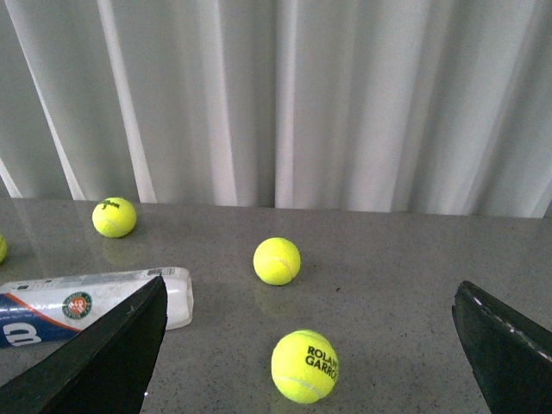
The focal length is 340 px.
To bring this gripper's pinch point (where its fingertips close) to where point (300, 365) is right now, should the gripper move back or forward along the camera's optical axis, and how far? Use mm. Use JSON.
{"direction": "forward", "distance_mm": 226}

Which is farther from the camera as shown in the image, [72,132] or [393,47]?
[72,132]

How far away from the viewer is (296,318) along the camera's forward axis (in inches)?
17.76

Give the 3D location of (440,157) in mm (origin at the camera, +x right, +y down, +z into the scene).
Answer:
(320, -105, 666)

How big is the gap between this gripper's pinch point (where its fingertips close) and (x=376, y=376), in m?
0.339

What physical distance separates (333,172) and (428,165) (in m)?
0.191

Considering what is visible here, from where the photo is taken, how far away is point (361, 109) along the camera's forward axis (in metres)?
0.611

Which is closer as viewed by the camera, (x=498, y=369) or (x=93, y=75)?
(x=498, y=369)

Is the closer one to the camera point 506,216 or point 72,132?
point 72,132

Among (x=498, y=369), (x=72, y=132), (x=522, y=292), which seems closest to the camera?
(x=498, y=369)

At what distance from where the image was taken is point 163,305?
99mm

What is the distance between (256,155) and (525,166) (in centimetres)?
51.7

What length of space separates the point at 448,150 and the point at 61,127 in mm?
717

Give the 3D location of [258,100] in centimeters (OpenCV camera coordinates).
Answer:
(-3.2, -19.6, 60.9)

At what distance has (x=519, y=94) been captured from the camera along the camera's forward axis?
590mm

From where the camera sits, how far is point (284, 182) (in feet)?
2.234

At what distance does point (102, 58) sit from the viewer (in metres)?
0.573

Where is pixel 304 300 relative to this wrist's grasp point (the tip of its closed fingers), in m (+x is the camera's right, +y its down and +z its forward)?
(0.031, 0.103, 0.382)

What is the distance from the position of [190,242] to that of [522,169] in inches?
25.33

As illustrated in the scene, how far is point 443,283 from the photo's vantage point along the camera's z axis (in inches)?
20.42

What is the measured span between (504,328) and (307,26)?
54.6 cm

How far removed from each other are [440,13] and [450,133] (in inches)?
8.11

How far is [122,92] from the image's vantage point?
56.9 cm

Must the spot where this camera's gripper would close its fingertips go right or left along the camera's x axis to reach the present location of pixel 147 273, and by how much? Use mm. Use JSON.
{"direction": "left", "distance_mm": 167}

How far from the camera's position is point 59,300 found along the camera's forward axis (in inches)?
15.17

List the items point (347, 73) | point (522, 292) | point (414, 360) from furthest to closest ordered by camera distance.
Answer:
point (347, 73), point (522, 292), point (414, 360)

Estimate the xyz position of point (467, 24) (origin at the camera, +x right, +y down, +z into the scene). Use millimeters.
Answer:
(304, -296, 539)
